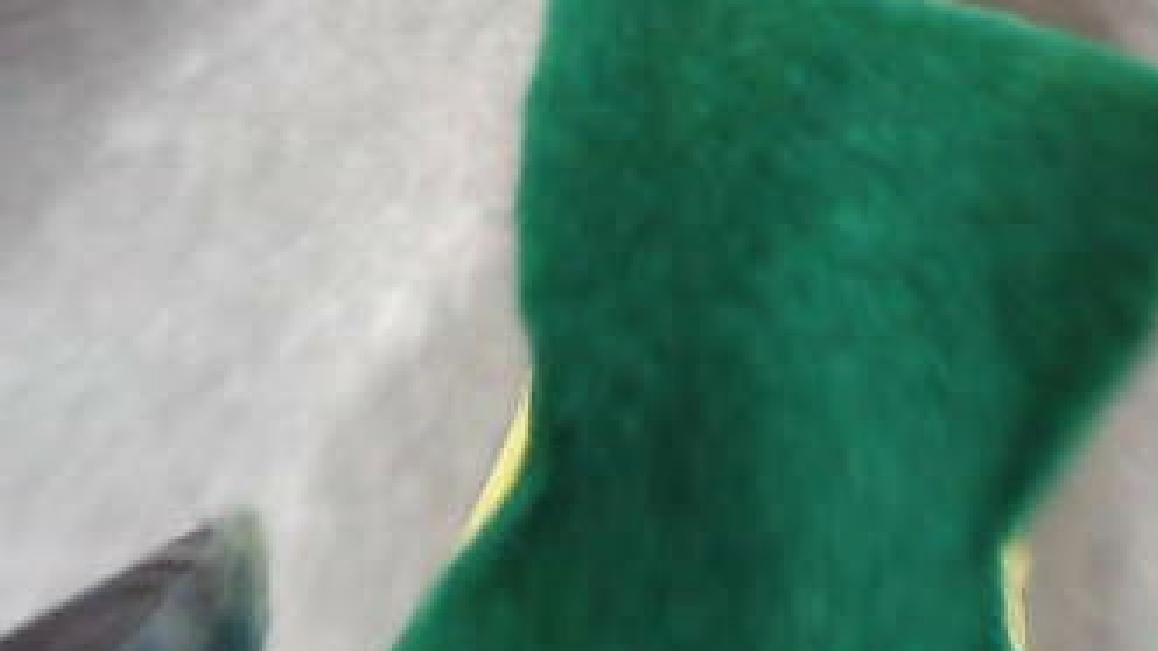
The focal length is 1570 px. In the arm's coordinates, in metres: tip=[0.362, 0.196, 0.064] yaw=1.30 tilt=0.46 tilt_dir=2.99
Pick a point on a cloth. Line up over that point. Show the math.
Cloth: at (792, 498)
Going straight down, the gripper lands at: (734, 533)
Error right in the image ~ 0.005 m
Error up in the image ~ 0.004 m
Image right, in the arm's axes = (cos(yaw), sin(yaw)) = (cos(1.30), sin(1.30)) = (0.267, 0.964)
Image up, in the arm's axes = (-sin(yaw), cos(yaw)) = (-0.964, 0.267)
Move = error right * image right + error up * image up = 0.005 * (0.267, 0.964) + 0.004 * (-0.964, 0.267) = (-0.003, 0.006) m
Target = tip + move = (0.362, 0.196) + (-0.003, 0.006) = (0.359, 0.202) m
Length of the move = sqrt((-0.003)**2 + 0.006**2) = 0.007 m
Lined up already (within 0.02 m)? 0.007 < 0.02, so yes
